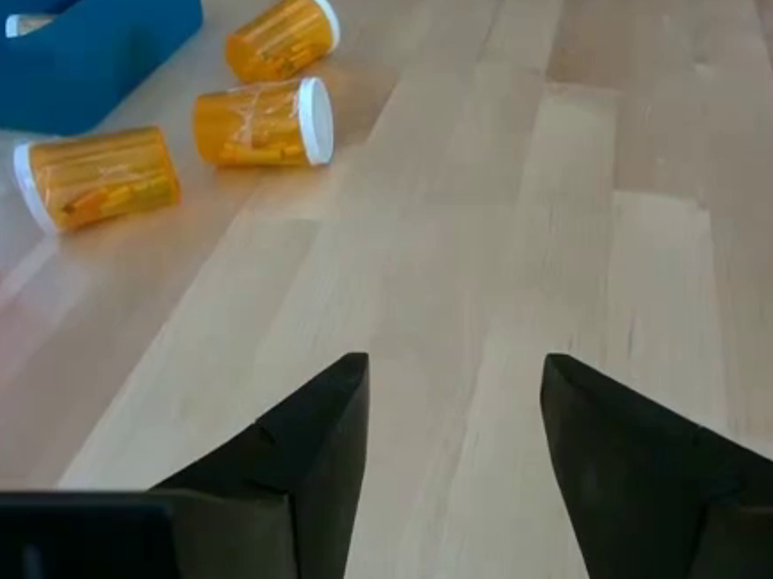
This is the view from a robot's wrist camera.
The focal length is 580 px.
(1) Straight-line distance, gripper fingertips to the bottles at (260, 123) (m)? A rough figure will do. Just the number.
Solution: 0.24
